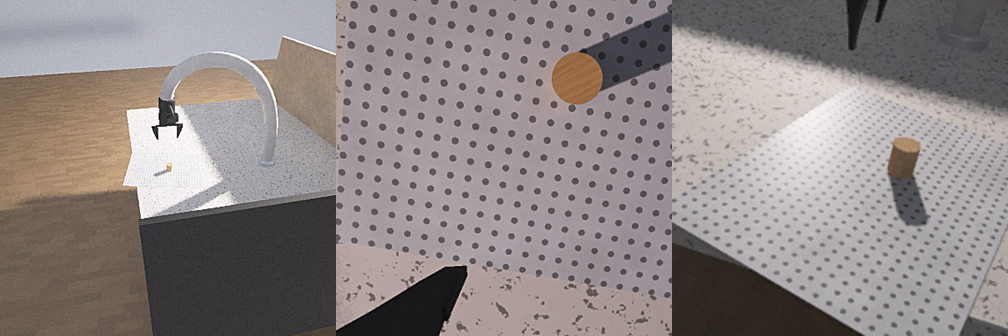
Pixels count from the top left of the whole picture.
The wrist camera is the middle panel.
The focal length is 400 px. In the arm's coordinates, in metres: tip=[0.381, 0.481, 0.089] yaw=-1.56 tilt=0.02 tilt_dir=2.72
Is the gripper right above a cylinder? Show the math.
Cylinder: at (577, 79)
Spot straight below the gripper: (570, 174)
Error right in the image ~ 0.003 m
Error up in the image ~ 0.063 m
Image right, in the arm's axes = (cos(yaw), sin(yaw)) = (cos(-1.56), sin(-1.56)) = (0.011, -1.000)
Image up, in the arm's axes = (-sin(yaw), cos(yaw)) = (1.000, 0.011)
Move = error right * image right + error up * image up = 0.003 * (0.011, -1.000) + 0.063 * (1.000, 0.011) = (0.063, -0.002) m
Target = tip + move = (0.381, 0.481) + (0.063, -0.002) = (0.444, 0.479) m
Length of the move = sqrt(0.063**2 + (-0.002)**2) = 0.063 m
Lined up (within 0.02 m)? 0.063 >= 0.02, so no
